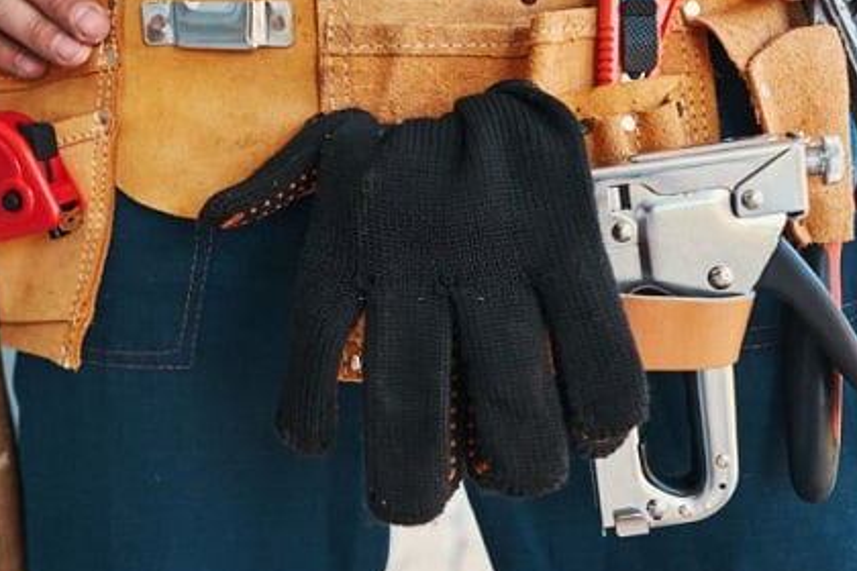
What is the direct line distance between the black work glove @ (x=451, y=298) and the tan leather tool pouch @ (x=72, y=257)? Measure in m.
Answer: 0.209 metres.
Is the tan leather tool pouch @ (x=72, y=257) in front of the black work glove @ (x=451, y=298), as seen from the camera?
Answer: Nope.
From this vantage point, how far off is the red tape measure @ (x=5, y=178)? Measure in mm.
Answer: 655 millimetres.
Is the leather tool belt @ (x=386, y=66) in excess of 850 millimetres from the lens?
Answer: Nope.
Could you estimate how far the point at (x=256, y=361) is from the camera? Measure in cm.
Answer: 65.9 centimetres.
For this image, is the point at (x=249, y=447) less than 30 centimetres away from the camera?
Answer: Nope.
